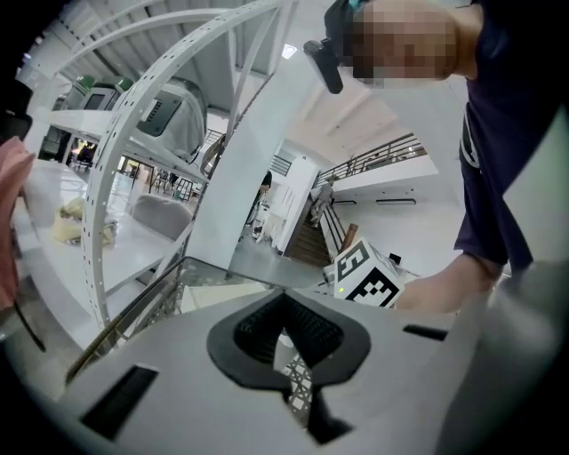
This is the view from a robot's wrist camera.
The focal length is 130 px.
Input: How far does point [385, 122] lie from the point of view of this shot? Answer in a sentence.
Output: Point [385, 122] is at a depth of 351.1cm.
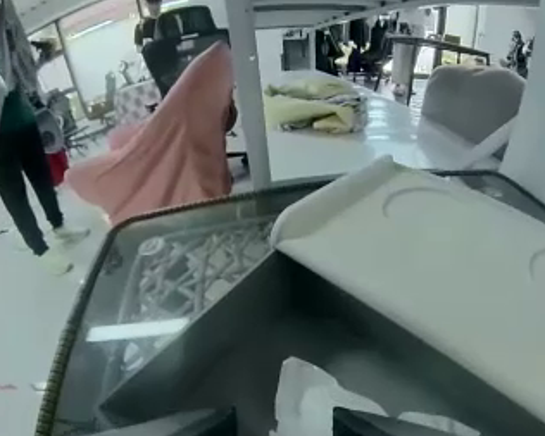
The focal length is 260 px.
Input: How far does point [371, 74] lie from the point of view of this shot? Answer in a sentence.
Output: Point [371, 74] is at a depth of 415.5cm.
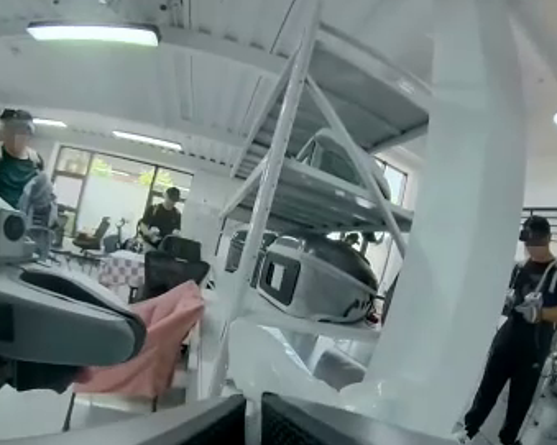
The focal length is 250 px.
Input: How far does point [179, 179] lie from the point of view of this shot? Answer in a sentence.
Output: Point [179, 179] is at a depth of 436.9cm.
